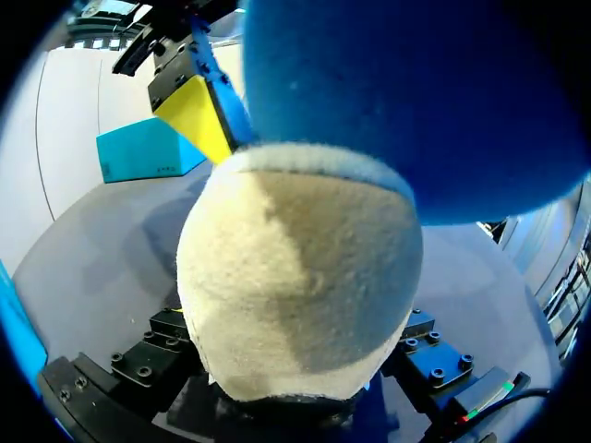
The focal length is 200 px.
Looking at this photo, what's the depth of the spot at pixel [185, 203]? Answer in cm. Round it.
The camera is 26 cm from the spot at pixel [185, 203].
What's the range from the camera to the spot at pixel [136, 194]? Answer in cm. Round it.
Maybe 29 cm.
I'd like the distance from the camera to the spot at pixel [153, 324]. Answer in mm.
55 mm from the camera.
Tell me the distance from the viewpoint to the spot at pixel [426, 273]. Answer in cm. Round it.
Somewhere near 17 cm.
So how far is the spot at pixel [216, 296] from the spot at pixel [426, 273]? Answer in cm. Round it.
About 21 cm, straight-line.
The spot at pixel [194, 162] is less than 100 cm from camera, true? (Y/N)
Y
